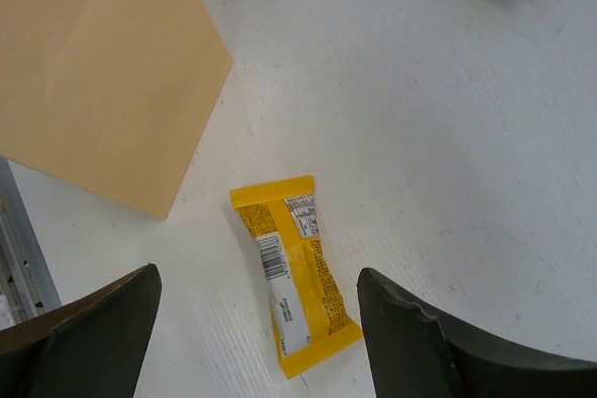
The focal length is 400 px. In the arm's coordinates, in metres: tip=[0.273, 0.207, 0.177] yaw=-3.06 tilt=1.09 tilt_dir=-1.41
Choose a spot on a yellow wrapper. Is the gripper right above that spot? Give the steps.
Yellow wrapper: at (313, 328)
Spot straight below the gripper: (291, 293)
Gap right in the picture ≈ 0.014 m
Gap up in the picture ≈ -0.023 m
Picture right, in the arm's axes = (cos(yaw), sin(yaw)) = (cos(-3.06), sin(-3.06)) = (-0.997, -0.082)
Picture up, in the arm's axes = (-sin(yaw), cos(yaw)) = (0.082, -0.997)
Move = gap right × picture right + gap up × picture up = 0.014 × (-0.997, -0.082) + (-0.023) × (0.082, -0.997) = (-0.016, 0.022) m
New position = tip + move = (0.273, 0.207) + (-0.016, 0.022) = (0.257, 0.229) m
Length of the move = √((-0.016)² + 0.022²) = 0.027 m
Lined up (within 0.02 m)? 0.027 ≥ 0.02, so no
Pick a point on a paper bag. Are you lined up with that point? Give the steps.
Paper bag: at (85, 81)
Spot straight below the gripper: (291, 293)
Gap right in the picture ≈ -0.096 m
Gap up in the picture ≈ 0.102 m
Picture right, in the arm's axes = (cos(yaw), sin(yaw)) = (cos(-3.06), sin(-3.06)) = (-0.997, -0.082)
Picture up, in the arm's axes = (-sin(yaw), cos(yaw)) = (0.082, -0.997)
Move = gap right × picture right + gap up × picture up = -0.096 × (-0.997, -0.082) + 0.102 × (0.082, -0.997) = (0.104, -0.094) m
New position = tip + move = (0.273, 0.207) + (0.104, -0.094) = (0.377, 0.113) m
Length of the move = √(0.104² + (-0.094)²) = 0.140 m
Lined up (within 0.02 m)? 0.140 ≥ 0.02, so no
